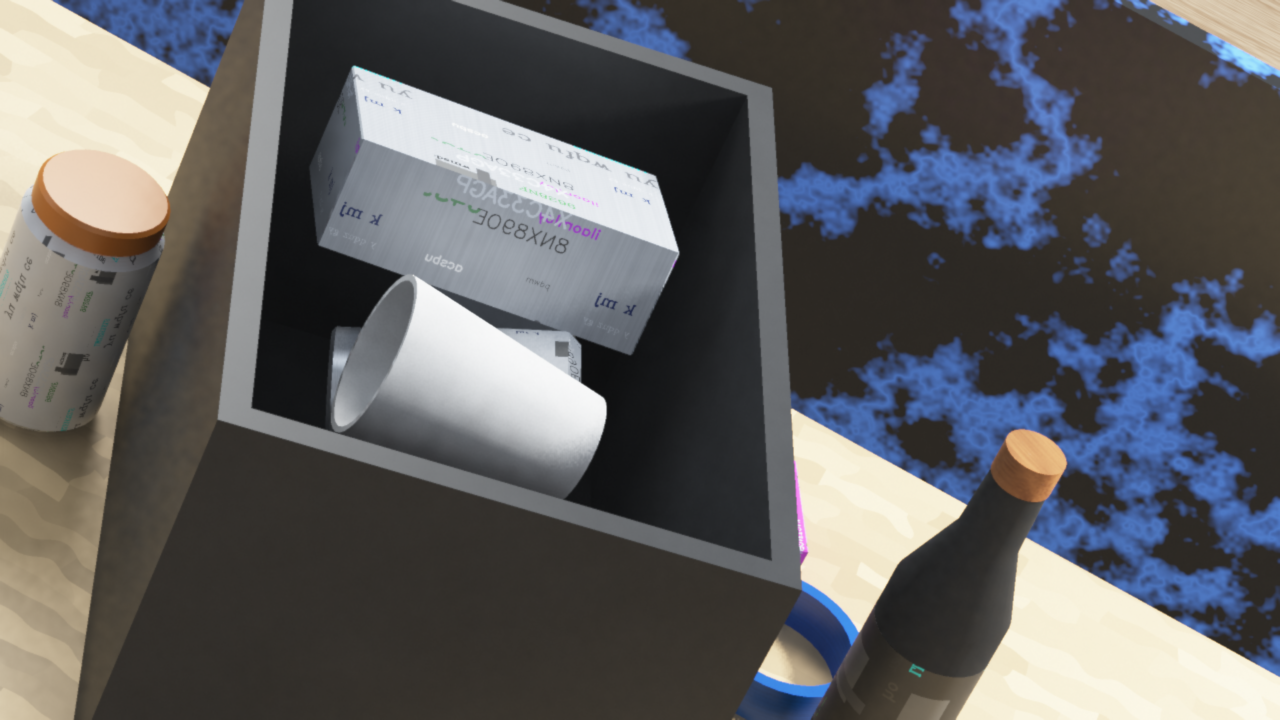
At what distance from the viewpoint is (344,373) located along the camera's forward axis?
1899 mm

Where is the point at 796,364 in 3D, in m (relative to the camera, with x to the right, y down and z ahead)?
(0.093, 0.003, 2.495)

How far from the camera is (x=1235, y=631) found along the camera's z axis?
8.148 ft

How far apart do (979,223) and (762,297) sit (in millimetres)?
491

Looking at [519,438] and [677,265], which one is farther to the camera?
[677,265]

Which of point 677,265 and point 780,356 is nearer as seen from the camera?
point 780,356

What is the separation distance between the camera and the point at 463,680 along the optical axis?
1.812 metres

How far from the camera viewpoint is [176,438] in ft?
5.989

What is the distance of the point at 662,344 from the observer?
2.088m

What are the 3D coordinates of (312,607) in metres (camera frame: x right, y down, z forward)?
(-0.139, 0.105, 1.786)

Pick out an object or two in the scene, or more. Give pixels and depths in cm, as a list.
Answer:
- bottle (948, 599): 193.1 cm
- box (491, 211): 193.1 cm

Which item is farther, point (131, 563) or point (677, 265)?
point (677, 265)

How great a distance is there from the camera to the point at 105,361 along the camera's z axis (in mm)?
2003

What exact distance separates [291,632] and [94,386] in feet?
0.871

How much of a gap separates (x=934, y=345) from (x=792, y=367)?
0.301 ft

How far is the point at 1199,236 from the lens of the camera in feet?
7.762

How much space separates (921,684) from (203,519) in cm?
38.0

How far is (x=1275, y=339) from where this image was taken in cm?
238.1
